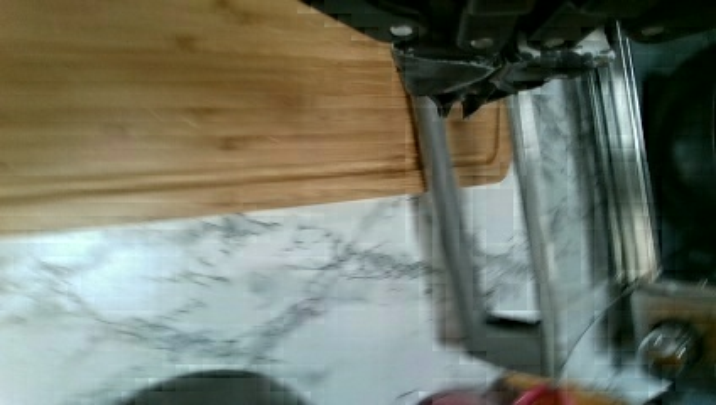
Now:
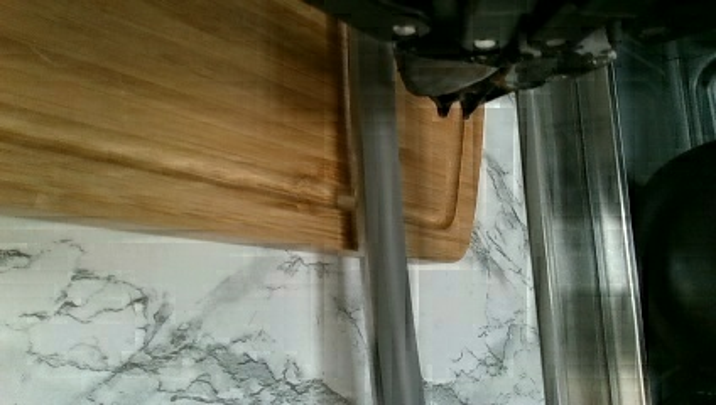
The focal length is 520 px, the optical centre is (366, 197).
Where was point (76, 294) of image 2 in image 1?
[301, 237]
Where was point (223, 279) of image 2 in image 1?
[363, 217]
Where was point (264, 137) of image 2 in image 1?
[371, 142]
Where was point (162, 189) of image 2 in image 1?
[330, 184]
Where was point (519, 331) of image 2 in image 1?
[564, 212]
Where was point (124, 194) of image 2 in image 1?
[314, 191]
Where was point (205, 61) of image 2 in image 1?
[335, 112]
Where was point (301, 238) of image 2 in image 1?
[399, 191]
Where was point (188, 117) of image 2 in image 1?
[333, 145]
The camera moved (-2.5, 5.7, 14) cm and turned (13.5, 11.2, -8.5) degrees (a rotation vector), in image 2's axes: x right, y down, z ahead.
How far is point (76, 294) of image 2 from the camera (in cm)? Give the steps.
Same point in image 1: (301, 237)
Lens distortion: small
Corrected for the turn = (301, 237) rotated by (-13.5, -11.2, 8.5) degrees = (172, 351)
Disparity in x = 172 - 76 = 96 px
Pixels from centre = 172 - 366 = -194 px
Depth = (focal length × move right - pixels from centre × move ahead) / disparity = (520 × (-2.5) - (-194) × 14) / 96 = (-1300 - (-2716)) / 96 = 1416 / 96 = 14.8 cm
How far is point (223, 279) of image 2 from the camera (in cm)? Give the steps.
Same point in image 1: (363, 217)
Lens distortion: small
Corrected for the turn = (363, 217) rotated by (-13.5, -11.2, 8.5) degrees = (245, 336)
Disparity in y = 336 - 279 = 57 px
Pixels from centre = 336 - 197 = 139 px
Depth = (focal length × move down - pixels from centre × move ahead) / disparity = (520 × 5.7 - 139 × 14) / 57 = (2964 - 1946) / 57 = 1018 / 57 = 17.9 cm
